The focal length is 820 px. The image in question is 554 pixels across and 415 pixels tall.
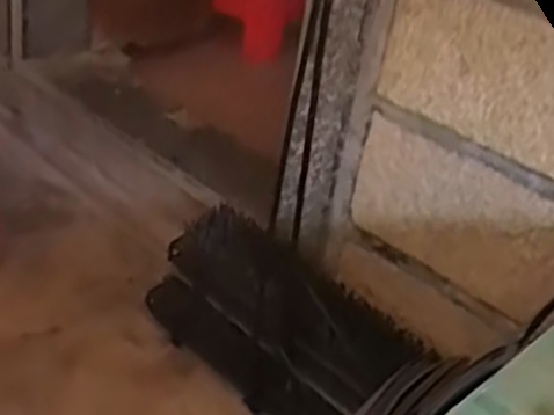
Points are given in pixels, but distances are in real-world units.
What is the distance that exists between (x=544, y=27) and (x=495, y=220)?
0.934ft

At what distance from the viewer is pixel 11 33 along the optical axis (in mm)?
2048

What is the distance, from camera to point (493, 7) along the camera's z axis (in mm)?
1087

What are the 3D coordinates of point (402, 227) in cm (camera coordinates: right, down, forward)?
(20.0, 3.2, 131.9)

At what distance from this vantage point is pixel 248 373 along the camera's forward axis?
1.42 meters

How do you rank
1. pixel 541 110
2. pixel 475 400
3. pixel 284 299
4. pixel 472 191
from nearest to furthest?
pixel 475 400 < pixel 541 110 < pixel 472 191 < pixel 284 299

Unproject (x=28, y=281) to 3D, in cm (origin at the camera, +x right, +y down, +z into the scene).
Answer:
(-50.0, 14.8, 165.4)

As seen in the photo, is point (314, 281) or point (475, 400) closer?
point (475, 400)

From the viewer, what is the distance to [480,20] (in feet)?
3.64

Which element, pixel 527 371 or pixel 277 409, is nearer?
pixel 527 371

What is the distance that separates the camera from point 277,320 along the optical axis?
136.5 cm

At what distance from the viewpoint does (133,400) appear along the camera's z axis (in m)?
1.43

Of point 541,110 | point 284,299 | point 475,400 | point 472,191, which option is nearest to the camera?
point 475,400

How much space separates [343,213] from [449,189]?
0.23 meters

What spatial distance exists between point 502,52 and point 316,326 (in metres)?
0.51

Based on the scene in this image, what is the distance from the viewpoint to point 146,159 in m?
1.74

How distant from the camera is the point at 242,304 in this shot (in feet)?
4.65

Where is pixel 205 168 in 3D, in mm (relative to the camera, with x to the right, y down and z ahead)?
(-165, -90, 1898)

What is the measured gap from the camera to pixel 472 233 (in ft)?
4.04

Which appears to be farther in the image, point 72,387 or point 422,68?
point 72,387

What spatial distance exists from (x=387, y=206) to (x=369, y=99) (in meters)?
0.18

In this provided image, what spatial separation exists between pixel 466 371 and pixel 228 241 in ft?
2.63

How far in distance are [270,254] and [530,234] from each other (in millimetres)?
403
